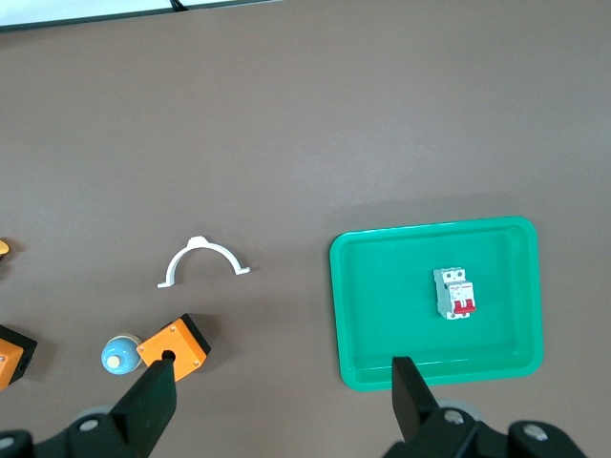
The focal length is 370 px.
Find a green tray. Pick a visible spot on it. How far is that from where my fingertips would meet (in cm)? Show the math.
Where the fingertips would meet: pixel (283, 364), depth: about 16.4 cm
Green tray: pixel (385, 295), depth: about 62.5 cm
Ahead = object depth - fingertip depth = 62.5 - 16.4 = 46.1 cm
Right of the fingertips: about 14.1 cm
Down from the fingertips: about 5.0 cm
Straight-line distance = sqrt(ahead^2 + right^2 + down^2) = sqrt(46.1^2 + 14.1^2 + 5.0^2) = 48.5 cm
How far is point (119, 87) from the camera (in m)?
0.604
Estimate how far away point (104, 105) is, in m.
0.606
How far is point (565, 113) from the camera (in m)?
0.601
